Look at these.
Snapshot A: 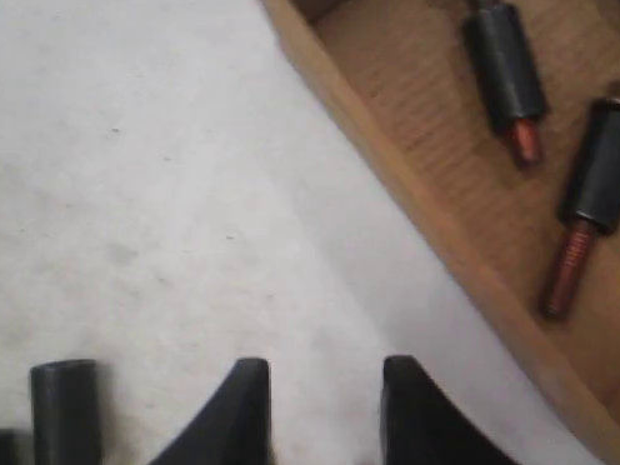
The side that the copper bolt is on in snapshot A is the right.
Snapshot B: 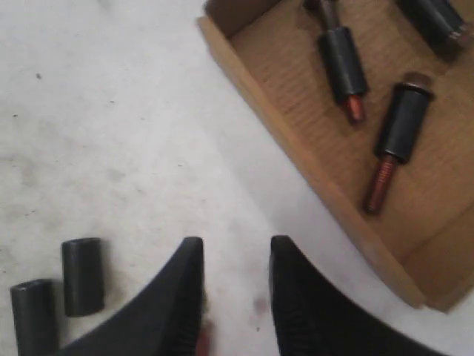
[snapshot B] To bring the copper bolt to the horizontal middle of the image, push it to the left.
